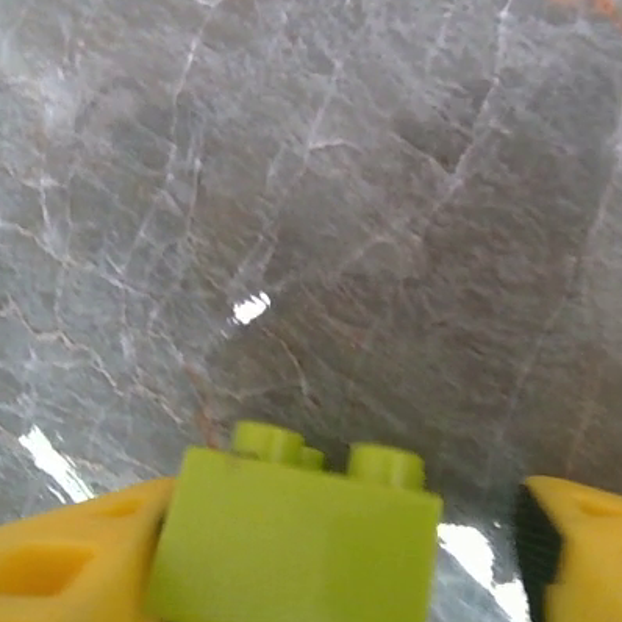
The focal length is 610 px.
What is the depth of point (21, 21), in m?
0.10
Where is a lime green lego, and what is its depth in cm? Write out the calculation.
Location: (282, 554)
Endpoints: (165, 517), (431, 566)
Apparent size = sqrt((431 - 165)**2 + (566 - 517)**2) = 270 px
True size ~ 3.2 cm
Distance = focal length * true size / apparent size = 610 * 3.2 / 270 = 7.2 cm
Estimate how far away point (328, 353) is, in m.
0.10
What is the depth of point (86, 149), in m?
0.10
